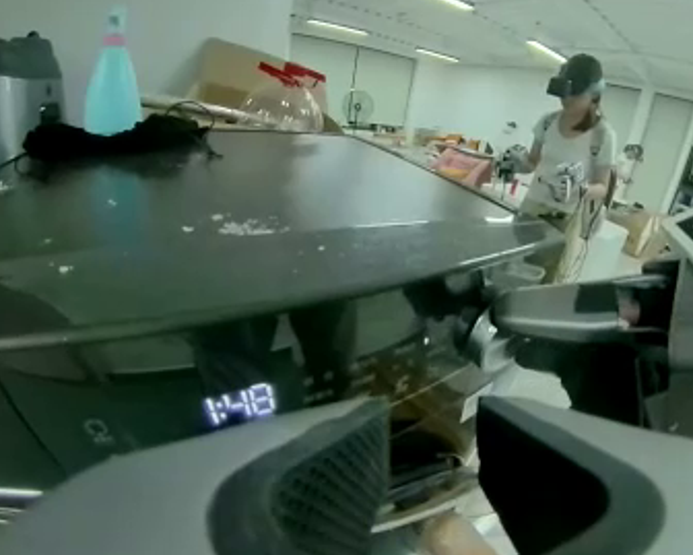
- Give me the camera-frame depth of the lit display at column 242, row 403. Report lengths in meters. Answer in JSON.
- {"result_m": 0.147}
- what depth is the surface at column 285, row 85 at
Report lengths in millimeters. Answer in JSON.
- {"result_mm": 777}
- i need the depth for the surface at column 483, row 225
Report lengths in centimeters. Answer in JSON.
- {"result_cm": 23.5}
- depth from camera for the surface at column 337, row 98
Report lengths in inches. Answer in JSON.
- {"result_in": 213.7}
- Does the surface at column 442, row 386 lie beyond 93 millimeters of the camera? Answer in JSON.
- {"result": true}
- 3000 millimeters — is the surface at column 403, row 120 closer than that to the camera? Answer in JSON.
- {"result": false}
